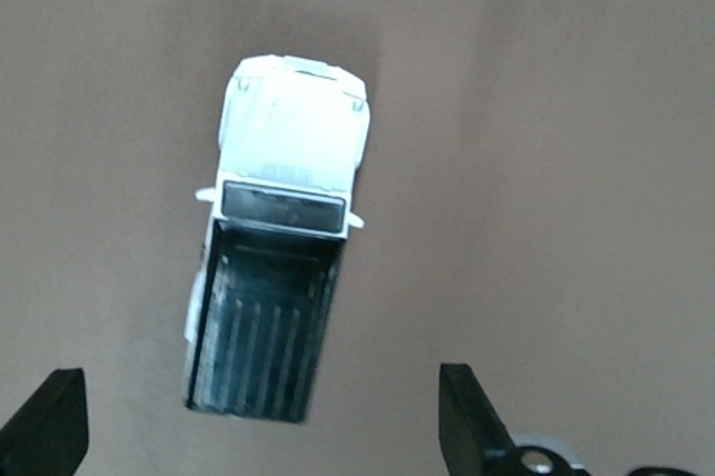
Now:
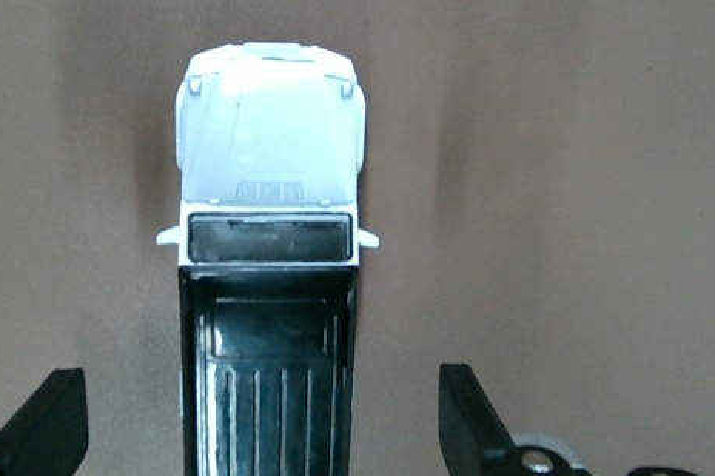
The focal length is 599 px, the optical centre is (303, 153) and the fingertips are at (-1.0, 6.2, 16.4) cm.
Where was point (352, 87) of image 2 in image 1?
[361, 103]
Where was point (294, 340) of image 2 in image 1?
[289, 285]
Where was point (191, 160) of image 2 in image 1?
[231, 140]
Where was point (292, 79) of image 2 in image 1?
[317, 91]
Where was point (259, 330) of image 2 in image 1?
[264, 273]
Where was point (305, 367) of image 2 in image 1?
[294, 306]
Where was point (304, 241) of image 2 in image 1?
[307, 214]
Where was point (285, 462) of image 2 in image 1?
[267, 378]
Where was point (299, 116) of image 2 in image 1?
[319, 119]
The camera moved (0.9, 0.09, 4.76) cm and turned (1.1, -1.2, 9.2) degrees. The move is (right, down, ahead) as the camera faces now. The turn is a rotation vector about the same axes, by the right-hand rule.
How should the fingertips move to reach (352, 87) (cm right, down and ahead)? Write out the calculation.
Match in image 1: (361, 103)
Lens distortion: small
With the camera's turn undone = (361, 103) rotated by (-1.1, 1.2, -9.2) degrees = (366, 105)
Shift in y = 105 - 87 = 18 px
Pixels from centre = 105 - 153 = -48 px
Depth = (focal length * move down - pixels from centre * move ahead) / shift = (599 * 0.09 - (-48) * 4.76) / 18 = (53.91 - (-228.48)) / 18 = 282.39 / 18 = 15.7 cm
Right of the camera = (x - centre x) * depth / focal length = (352 - 303) * 15.7 / 599 = 1.3 cm
Down from the camera = (y - centre y) * depth / focal length = (87 - 153) * 15.7 / 599 = -1.7 cm
Offset = (right, down, depth) - fingertips = (1.3, -1.7, 15.7) - (-1.0, 6.2, 16.4) = (2.3, -7.9, -0.7) cm
Between the fingers? no
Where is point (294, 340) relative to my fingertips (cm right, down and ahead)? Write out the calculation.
Match in image 1: (289, 285)
Lens distortion: small
With the camera's turn undone = (289, 285) rotated by (-1.1, 1.2, -9.2) degrees = (324, 297)
Shift in y = 297 - 340 = -43 px
Pixels from centre = 297 - 153 = 144 px
Depth = (focal length * move down - pixels from centre * move ahead) / shift = (599 * 0.09 - 144 * 4.76) / (-43) = (53.91 - 685.44) / (-43) = -631.53 / (-43) = 14.7 cm
Right of the camera = (x - centre x) * depth / focal length = (294 - 303) * 14.7 / 599 = -0.2 cm
Down from the camera = (y - centre y) * depth / focal length = (340 - 153) * 14.7 / 599 = 4.6 cm
Offset = (right, down, depth) - fingertips = (-0.2, 4.6, 14.7) - (-1.0, 6.2, 16.4) = (0.8, -1.6, -1.7) cm
Between the fingers? maybe
